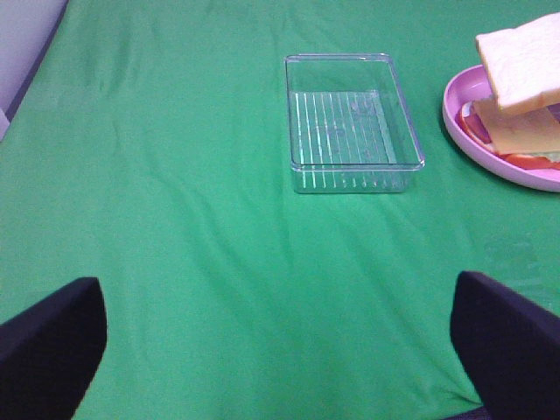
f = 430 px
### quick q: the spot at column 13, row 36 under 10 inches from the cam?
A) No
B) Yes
A

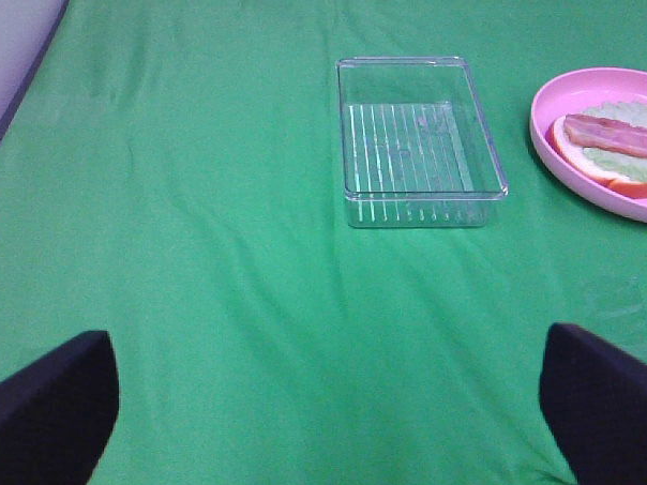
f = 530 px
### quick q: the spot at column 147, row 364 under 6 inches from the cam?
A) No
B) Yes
A

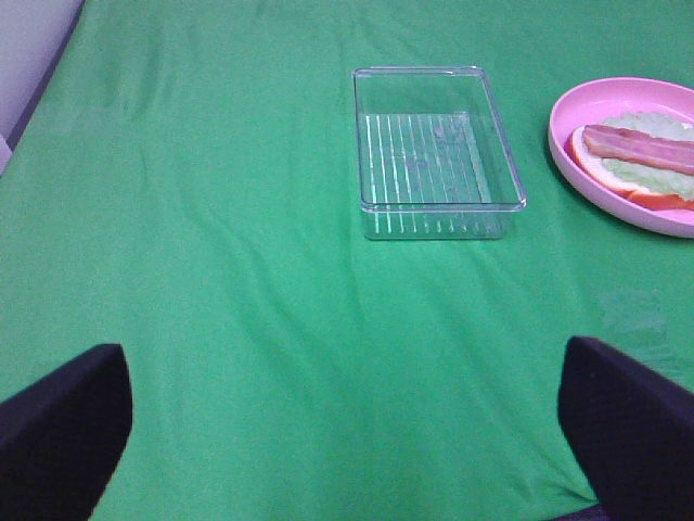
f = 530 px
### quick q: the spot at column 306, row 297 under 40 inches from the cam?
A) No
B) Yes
B

